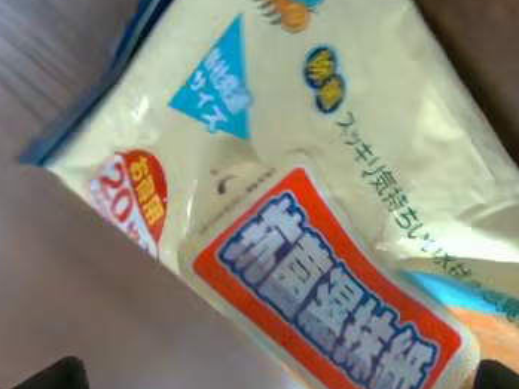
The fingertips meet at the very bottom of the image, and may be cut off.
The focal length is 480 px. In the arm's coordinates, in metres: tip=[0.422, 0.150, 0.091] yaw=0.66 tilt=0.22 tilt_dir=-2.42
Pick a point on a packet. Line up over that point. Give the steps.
Packet: at (286, 155)
Where the gripper would land: (318, 247)
Error right in the picture: about -0.012 m
Error up in the picture: about 0.026 m
Picture right, in the arm's axes = (cos(yaw), sin(yaw)) = (cos(0.66), sin(0.66)) = (0.790, 0.613)
Picture up, in the arm's axes = (-sin(yaw), cos(yaw)) = (-0.613, 0.790)
Move = error right * picture right + error up * picture up = -0.012 * (0.790, 0.613) + 0.026 * (-0.613, 0.790) = (-0.025, 0.013) m
Target = tip + move = (0.422, 0.150) + (-0.025, 0.013) = (0.397, 0.163) m
Distance to move = sqrt((-0.025)^2 + 0.013^2) = 0.028 m
Lined up to begin with (within 0.02 m)? 0.028 >= 0.02, so no
